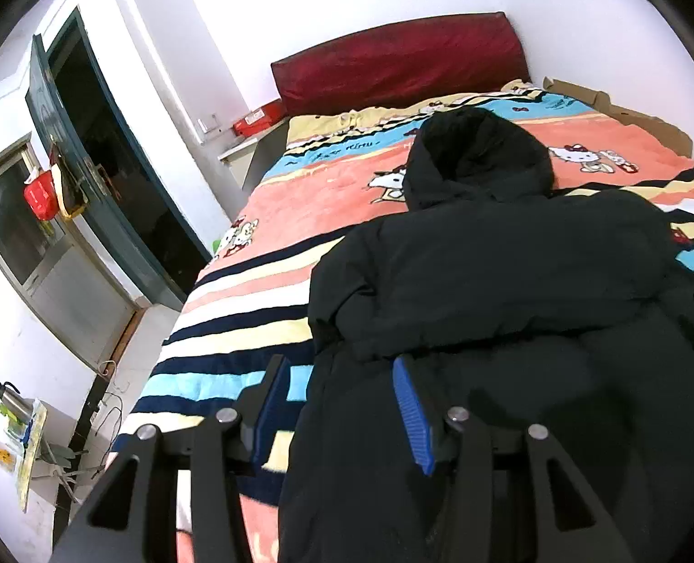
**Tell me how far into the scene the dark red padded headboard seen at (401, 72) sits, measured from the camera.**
115.9 cm

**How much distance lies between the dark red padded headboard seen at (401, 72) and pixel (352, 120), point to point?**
39.9 cm

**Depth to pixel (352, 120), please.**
127.2 cm

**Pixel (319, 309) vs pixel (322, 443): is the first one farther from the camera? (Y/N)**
Y

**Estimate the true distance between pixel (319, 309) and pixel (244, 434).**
22.4 cm

